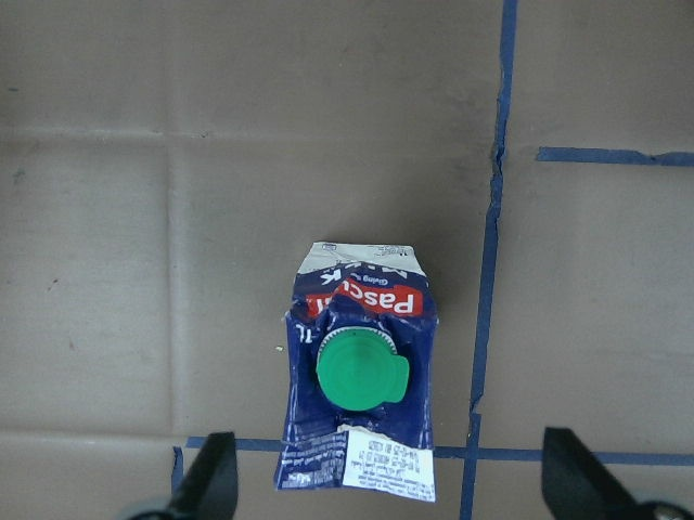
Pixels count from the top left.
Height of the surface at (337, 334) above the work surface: 181 millimetres
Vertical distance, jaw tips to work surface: 223 millimetres
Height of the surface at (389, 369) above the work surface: 189 millimetres
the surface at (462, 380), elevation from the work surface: 0 millimetres
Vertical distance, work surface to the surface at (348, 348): 187 millimetres
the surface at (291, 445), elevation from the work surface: 191 millimetres
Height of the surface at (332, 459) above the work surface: 185 millimetres
